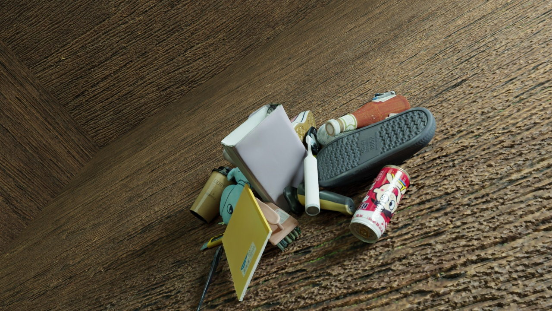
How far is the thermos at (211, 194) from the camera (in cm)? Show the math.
Opposite edges: (229, 167), (199, 219)
Real size parallel to the image plane ≈ 15.5 cm
Apparent size = √((229 − 199)² + (219 − 167)²) = 60 px
Focal length ≈ 400 px
Distance from the camera = focal length × real size ÷ apparent size = 400 × 15.5 ÷ 60 = 103.3 cm
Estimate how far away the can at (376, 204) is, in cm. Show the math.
Opposite edges: (402, 168), (359, 239)
Real size parallel to the image plane ≈ 13.7 cm
Apparent size = √((402 − 359)² + (239 − 168)²) = 83 px
Distance from the camera = focal length × real size ÷ apparent size = 400 × 13.7 ÷ 83 = 66.0 cm
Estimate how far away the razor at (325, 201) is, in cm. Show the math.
Opposite edges: (285, 199), (352, 199)
Real size parallel to the image plane ≈ 13.0 cm
Apparent size = 352 − 285 = 67 px
Distance from the camera = focal length × real size ÷ apparent size = 400 × 13.0 ÷ 67 = 77.6 cm
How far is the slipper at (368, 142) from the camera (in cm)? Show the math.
Opposite edges: (318, 173), (435, 121)
Real size parallel to the image plane ≈ 24.3 cm
Apparent size = √((435 − 318)² + (173 − 121)²) = 128 px
Distance from the camera = focal length × real size ÷ apparent size = 400 × 24.3 ÷ 128 = 75.9 cm
